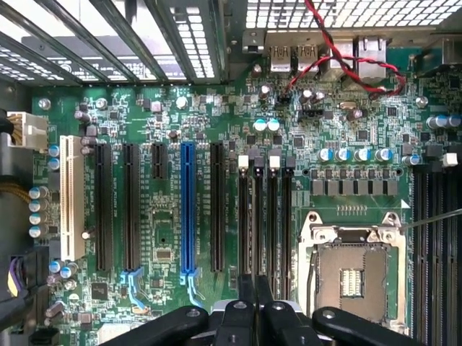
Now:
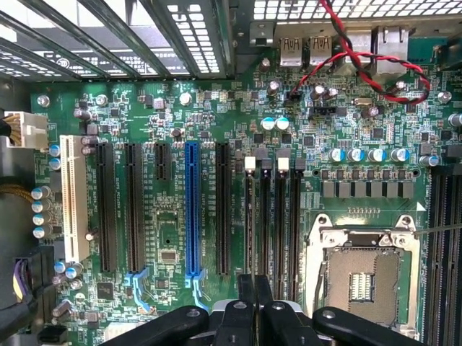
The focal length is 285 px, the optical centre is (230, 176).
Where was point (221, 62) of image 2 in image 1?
[216, 66]
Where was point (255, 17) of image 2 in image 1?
[248, 26]
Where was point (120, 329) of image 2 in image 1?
[114, 330]
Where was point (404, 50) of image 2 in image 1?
[382, 57]
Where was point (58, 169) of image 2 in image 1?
[57, 169]
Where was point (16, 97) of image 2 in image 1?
[18, 100]
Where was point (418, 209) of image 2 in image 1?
[402, 206]
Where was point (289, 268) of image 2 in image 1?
[281, 265]
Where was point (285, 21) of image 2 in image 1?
[275, 29]
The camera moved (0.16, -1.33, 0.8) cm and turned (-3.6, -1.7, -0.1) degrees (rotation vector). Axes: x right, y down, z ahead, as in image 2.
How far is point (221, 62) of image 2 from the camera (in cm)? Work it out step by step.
Match in image 1: (216, 66)
Lens distortion: small
Without the rotation = (216, 66) rotated by (3.6, 1.7, 0.1) degrees = (224, 45)
Shift in y = 45 - 62 = -17 px
Pixels from centre = 45 - 176 = -131 px
Depth = (focal length * move down - pixels from centre * move ahead) / shift = (285 * (-1.33) - (-131) * 0.8) / (-17) = (-379.05 - (-104.8)) / (-17) = -274.25 / (-17) = 16.1 cm
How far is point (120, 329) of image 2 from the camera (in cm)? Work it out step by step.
Match in image 1: (114, 330)
Lens distortion: small
Without the rotation = (114, 330) rotated by (3.6, 1.7, 0.1) degrees = (127, 306)
Shift in y = 306 - 329 = -23 px
Pixels from centre = 306 - 176 = 130 px
Depth = (focal length * move down - pixels from centre * move ahead) / shift = (285 * (-1.33) - 130 * 0.8) / (-23) = (-379.05 - 104) / (-23) = -483.05 / (-23) = 21.0 cm
